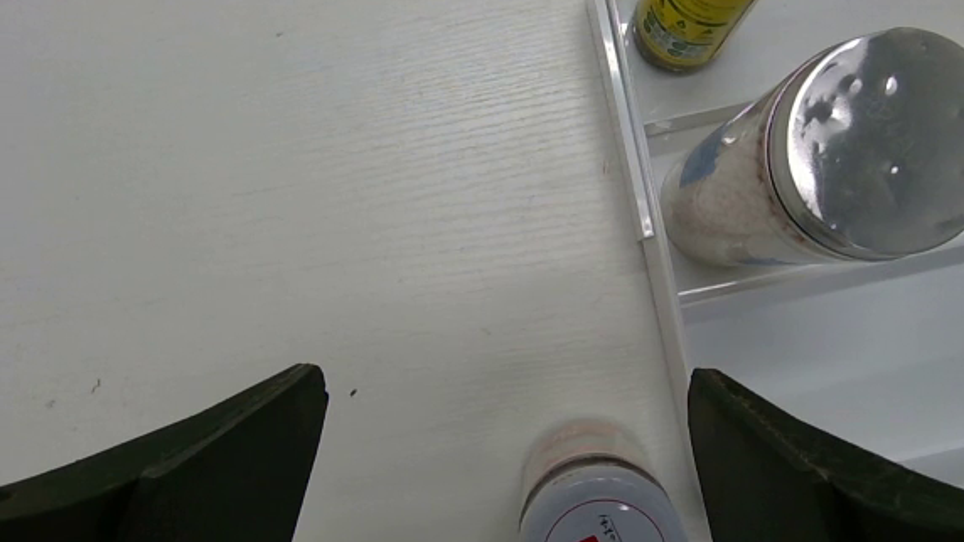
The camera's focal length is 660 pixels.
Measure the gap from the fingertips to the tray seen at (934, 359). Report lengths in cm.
26.3
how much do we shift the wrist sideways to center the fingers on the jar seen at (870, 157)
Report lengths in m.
0.091 to the right
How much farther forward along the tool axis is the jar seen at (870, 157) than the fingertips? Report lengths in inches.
2.0
